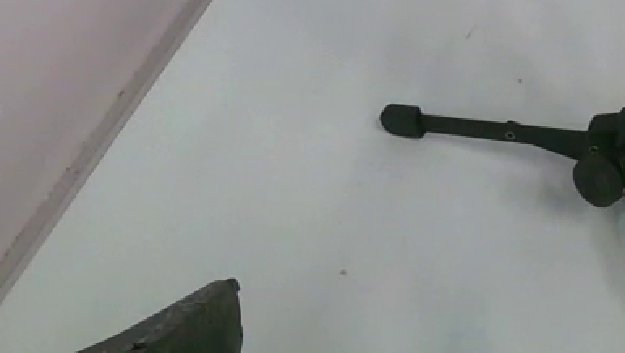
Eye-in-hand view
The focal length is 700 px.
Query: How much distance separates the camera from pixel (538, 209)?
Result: 11.6 inches
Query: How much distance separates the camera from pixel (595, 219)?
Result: 11.2 inches
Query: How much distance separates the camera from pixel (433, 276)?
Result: 11.2 inches
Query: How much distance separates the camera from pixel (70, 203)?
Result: 14.3 inches
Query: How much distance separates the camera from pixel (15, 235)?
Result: 16.3 inches
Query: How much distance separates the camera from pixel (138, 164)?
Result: 14.5 inches
